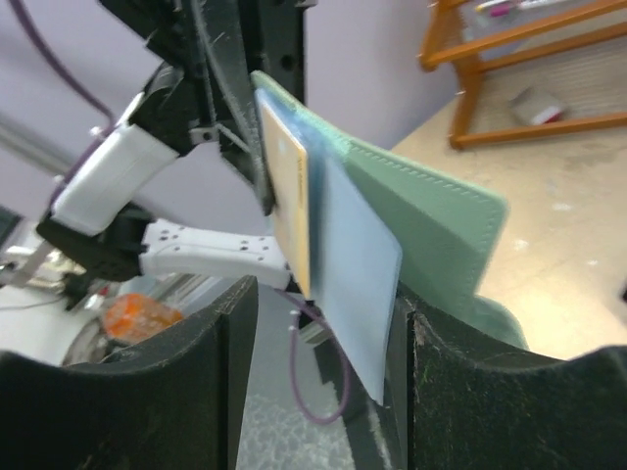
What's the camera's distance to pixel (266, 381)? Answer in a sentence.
The camera sees pixel (266, 381) at a depth of 0.662 meters.

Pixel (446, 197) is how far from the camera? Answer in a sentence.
Measured from the camera, pixel (446, 197) is 0.115 meters away.

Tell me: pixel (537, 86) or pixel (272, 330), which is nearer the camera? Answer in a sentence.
Of pixel (537, 86) and pixel (272, 330), the one in front from the camera's view is pixel (537, 86).

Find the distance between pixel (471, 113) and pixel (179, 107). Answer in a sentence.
The Euclidean distance from pixel (471, 113) to pixel (179, 107) measures 0.522 meters.

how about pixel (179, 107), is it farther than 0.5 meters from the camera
No

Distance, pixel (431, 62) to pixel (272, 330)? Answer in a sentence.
The 3D distance between pixel (431, 62) and pixel (272, 330) comes to 0.518 meters.

